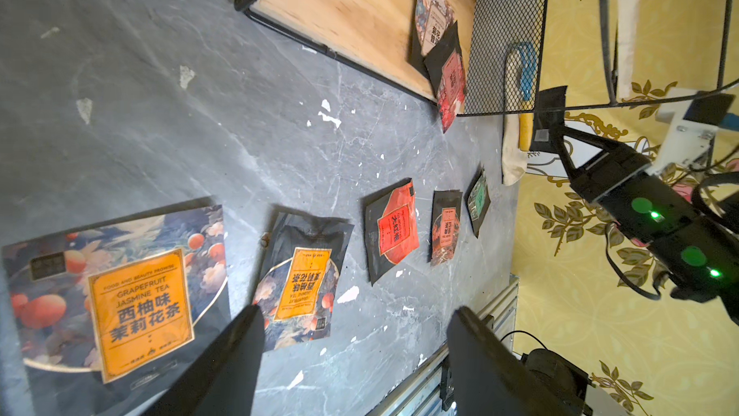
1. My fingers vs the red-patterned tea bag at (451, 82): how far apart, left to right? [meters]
right: 0.113 meters
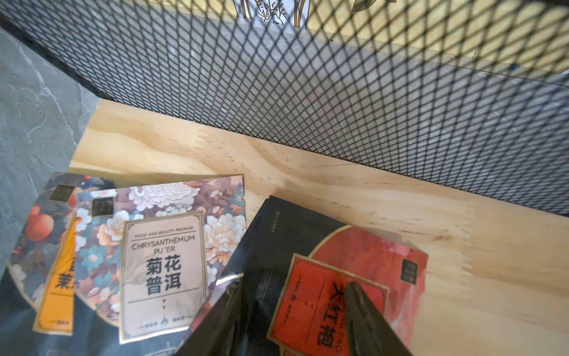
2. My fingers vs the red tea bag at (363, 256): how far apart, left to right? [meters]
right: 0.034 meters
